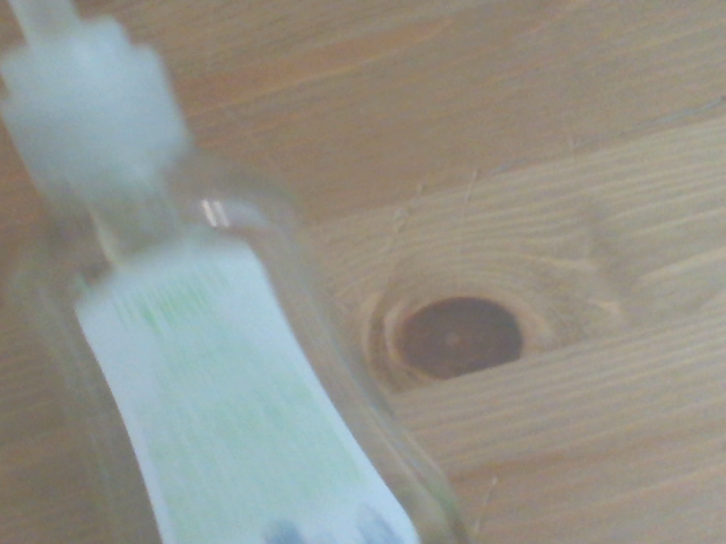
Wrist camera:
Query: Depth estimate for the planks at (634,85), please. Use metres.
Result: 0.266 m
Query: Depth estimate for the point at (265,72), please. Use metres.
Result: 0.257 m
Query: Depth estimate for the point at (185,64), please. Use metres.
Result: 0.256 m
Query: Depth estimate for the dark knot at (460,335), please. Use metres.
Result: 0.250 m
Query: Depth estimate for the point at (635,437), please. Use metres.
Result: 0.249 m
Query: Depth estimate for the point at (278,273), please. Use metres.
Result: 0.246 m
